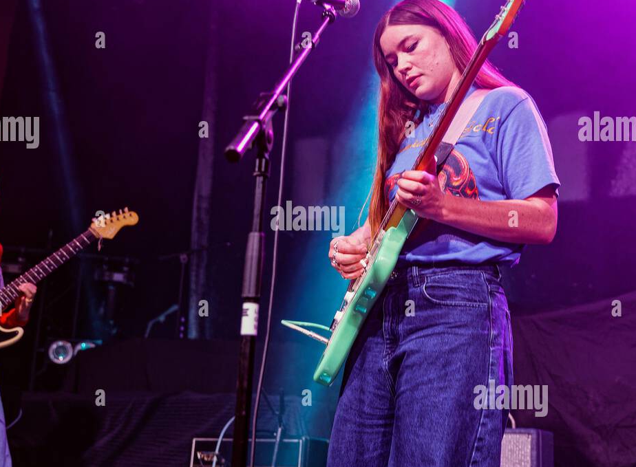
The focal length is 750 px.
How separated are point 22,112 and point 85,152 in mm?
814

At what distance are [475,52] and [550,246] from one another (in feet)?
15.1

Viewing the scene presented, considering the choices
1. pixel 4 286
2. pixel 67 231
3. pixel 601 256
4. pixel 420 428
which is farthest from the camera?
pixel 67 231

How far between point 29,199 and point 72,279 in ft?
3.42

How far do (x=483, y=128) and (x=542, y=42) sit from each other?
4.84 metres

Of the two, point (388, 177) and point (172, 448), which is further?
point (172, 448)

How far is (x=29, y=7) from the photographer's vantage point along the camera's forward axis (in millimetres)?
8215

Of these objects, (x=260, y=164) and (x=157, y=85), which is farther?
(x=157, y=85)

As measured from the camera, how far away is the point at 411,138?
2317 millimetres

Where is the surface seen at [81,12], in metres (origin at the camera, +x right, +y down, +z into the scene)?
(-2.69, -2.52, 8.61)

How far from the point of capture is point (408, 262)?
200 centimetres

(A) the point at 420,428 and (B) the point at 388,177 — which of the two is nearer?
(A) the point at 420,428

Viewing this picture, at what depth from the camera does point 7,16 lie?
7.96m

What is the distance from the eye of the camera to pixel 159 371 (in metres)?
5.93

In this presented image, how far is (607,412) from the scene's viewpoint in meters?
4.50

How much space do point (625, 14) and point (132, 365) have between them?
4.87 m

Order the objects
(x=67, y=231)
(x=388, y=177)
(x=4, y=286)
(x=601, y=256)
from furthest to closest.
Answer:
(x=67, y=231) > (x=601, y=256) > (x=4, y=286) > (x=388, y=177)

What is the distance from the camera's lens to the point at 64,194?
8.66m

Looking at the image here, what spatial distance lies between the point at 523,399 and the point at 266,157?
10.8 feet

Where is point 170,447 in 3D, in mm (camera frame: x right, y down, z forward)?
(-1004, 1456, 5078)

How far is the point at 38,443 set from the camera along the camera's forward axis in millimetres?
5329

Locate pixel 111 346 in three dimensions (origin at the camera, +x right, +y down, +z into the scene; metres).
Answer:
(-1.70, 0.93, 6.16)

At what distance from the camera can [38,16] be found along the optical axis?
8293 mm
